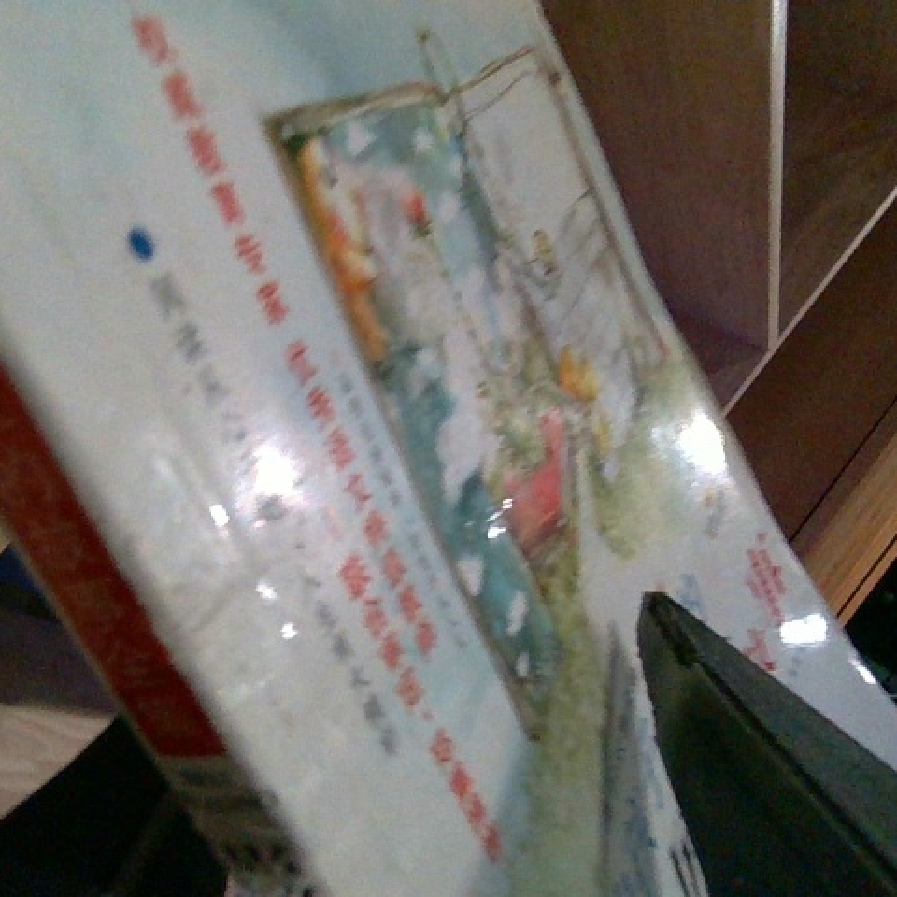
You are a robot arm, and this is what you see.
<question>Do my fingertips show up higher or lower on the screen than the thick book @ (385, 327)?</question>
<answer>Lower</answer>
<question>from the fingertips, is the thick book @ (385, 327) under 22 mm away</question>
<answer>Nope</answer>
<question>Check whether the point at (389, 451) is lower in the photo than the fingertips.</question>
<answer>Nope</answer>
